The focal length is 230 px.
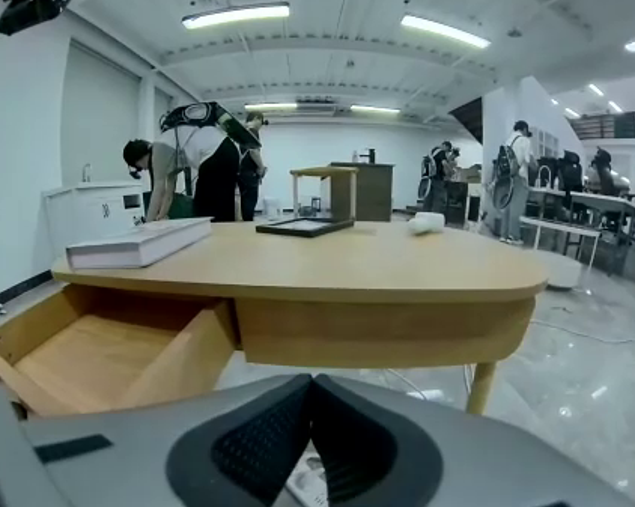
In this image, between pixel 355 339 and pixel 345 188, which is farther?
pixel 345 188

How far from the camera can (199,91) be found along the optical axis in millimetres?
3919

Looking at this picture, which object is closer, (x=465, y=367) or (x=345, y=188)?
(x=465, y=367)

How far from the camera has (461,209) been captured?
4258mm

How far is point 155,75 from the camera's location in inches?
106.16

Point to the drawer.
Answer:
[109,345]

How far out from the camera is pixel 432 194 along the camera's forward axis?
4.185 m

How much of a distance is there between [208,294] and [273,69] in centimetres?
485.8

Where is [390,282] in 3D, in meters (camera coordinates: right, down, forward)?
(0.074, 0.029, 0.225)

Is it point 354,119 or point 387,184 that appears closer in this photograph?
point 387,184

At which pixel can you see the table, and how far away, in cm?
[364,283], 22.2 cm

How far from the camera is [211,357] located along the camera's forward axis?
0.226 metres

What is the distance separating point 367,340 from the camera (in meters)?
0.261

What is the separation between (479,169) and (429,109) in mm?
1885

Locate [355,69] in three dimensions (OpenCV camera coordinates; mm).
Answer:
(709, -3419, 3575)

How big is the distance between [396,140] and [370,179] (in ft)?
14.984

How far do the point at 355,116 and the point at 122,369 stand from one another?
19.840ft

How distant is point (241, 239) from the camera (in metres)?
0.431

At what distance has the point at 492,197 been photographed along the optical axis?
2965 millimetres
